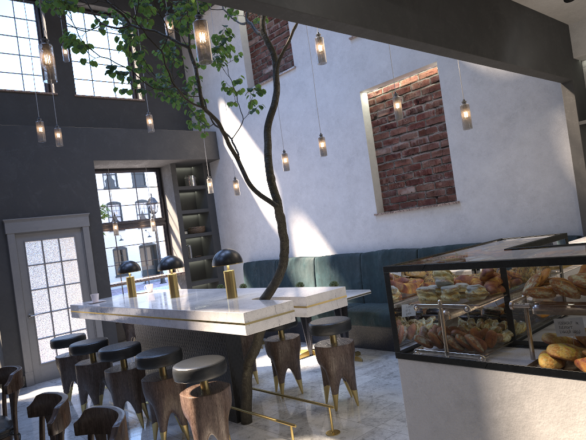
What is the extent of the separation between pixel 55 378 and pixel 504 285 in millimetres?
6621

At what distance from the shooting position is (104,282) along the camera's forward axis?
7.51m

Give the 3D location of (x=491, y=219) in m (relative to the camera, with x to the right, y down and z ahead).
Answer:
(2.11, -0.05, 5.40)

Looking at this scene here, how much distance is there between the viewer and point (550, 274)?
1895 mm

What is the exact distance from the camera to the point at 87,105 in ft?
27.5

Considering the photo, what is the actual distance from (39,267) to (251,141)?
3.68 metres

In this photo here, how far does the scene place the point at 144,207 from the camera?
29.1ft

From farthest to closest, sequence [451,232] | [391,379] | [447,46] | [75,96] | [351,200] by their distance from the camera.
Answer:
[75,96] > [351,200] > [451,232] > [391,379] > [447,46]

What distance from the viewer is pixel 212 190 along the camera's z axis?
7.64 metres

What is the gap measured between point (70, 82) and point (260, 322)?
260 inches

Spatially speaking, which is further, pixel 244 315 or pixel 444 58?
pixel 444 58

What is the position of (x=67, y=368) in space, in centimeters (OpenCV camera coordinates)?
(-242, 154, 546)

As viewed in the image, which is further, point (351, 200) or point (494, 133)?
point (351, 200)

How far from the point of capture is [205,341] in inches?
178

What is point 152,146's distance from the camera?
27.0 feet

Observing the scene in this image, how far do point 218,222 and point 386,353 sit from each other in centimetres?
451

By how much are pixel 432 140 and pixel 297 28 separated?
274 cm

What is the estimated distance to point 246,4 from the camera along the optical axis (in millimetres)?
2128

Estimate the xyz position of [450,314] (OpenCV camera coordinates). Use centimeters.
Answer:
(69, 39, 223)

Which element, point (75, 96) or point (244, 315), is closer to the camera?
point (244, 315)

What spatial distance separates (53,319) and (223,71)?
15.7 ft

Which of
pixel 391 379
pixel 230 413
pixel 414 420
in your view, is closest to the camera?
pixel 414 420

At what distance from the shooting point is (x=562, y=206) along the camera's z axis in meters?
4.86
